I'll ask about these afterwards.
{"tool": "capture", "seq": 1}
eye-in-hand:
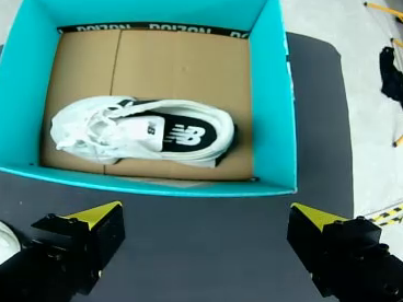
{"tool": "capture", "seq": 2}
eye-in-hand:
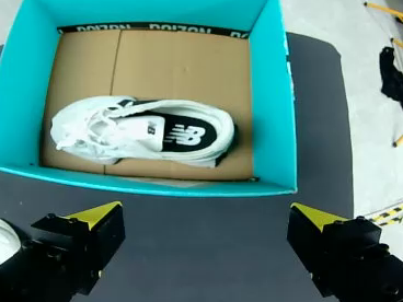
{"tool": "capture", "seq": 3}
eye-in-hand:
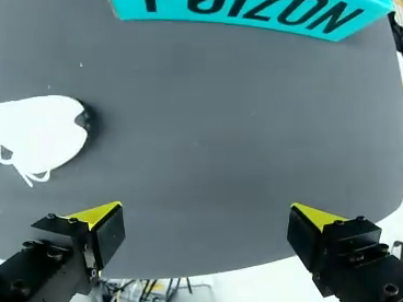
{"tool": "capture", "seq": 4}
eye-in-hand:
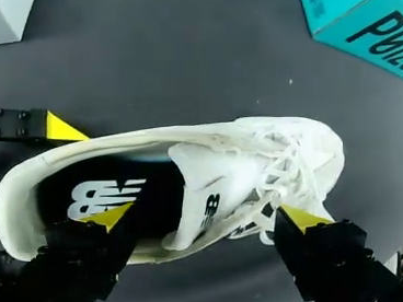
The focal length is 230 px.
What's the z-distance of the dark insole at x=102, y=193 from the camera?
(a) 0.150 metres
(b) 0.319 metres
(a) 0.150 metres
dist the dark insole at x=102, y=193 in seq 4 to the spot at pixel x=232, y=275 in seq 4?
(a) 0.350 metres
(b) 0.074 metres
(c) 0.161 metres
(c) 0.161 metres
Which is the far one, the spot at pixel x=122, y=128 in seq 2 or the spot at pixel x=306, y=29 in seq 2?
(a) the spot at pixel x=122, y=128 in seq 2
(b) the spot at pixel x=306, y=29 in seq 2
(b) the spot at pixel x=306, y=29 in seq 2
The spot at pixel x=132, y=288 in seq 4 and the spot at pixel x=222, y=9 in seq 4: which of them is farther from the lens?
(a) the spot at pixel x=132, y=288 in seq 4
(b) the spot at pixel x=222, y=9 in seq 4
(b) the spot at pixel x=222, y=9 in seq 4
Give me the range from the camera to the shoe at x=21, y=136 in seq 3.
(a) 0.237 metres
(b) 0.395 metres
(a) 0.237 metres
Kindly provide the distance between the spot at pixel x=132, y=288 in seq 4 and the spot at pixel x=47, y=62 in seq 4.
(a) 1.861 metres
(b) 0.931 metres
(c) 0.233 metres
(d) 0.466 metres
(c) 0.233 metres
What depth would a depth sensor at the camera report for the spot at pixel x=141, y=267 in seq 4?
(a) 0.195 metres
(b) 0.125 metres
(a) 0.195 metres
